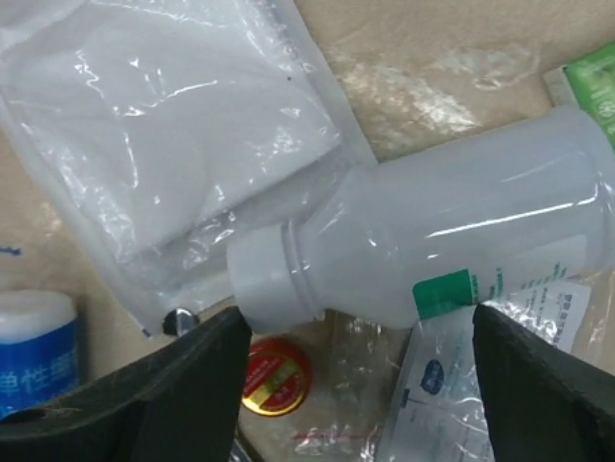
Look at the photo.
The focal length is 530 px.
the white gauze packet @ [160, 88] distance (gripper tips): 8.2 cm.
